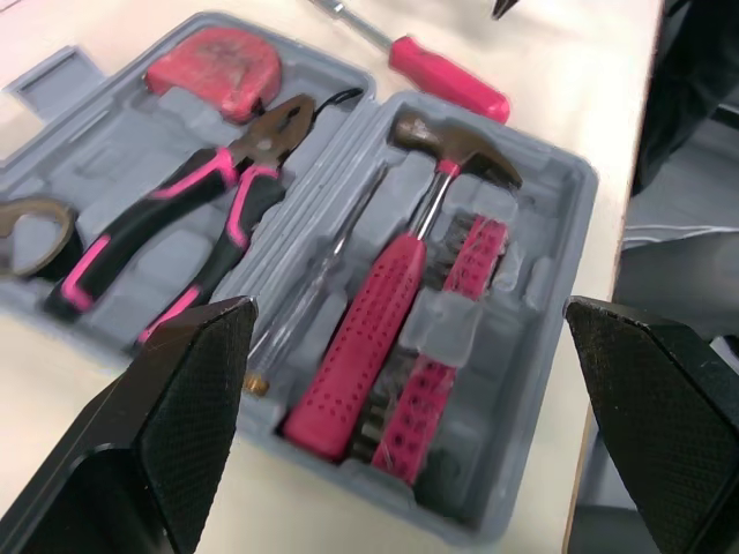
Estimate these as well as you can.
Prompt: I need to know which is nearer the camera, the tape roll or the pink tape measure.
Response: The tape roll.

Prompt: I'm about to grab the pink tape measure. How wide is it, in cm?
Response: 6.2 centimetres.

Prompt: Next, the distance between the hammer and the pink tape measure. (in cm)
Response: 15.6 centimetres.

